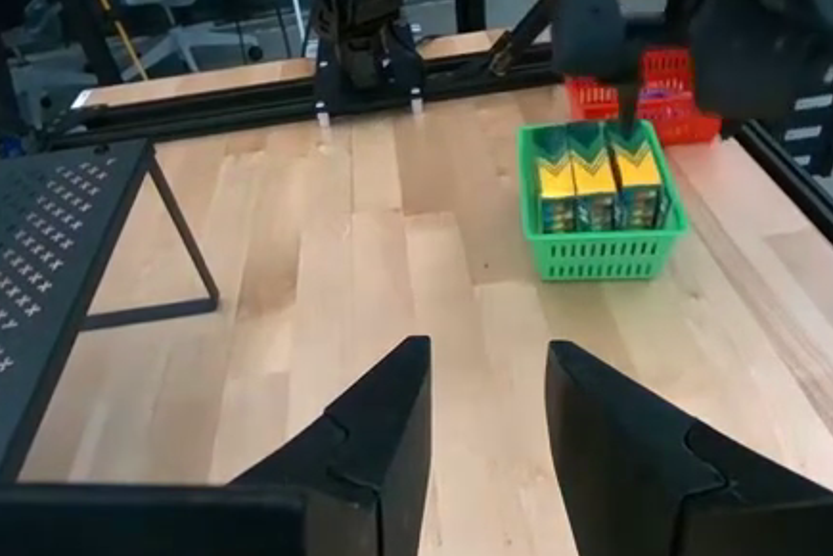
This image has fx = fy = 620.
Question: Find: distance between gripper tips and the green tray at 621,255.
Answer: 14.8 inches

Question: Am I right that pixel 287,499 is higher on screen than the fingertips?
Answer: no

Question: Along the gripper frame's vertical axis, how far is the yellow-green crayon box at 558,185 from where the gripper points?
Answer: 2.1 inches down

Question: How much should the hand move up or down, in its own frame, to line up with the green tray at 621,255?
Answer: 4.0 inches down

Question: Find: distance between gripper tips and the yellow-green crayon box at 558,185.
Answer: 14.7 inches

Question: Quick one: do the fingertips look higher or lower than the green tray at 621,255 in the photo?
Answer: lower

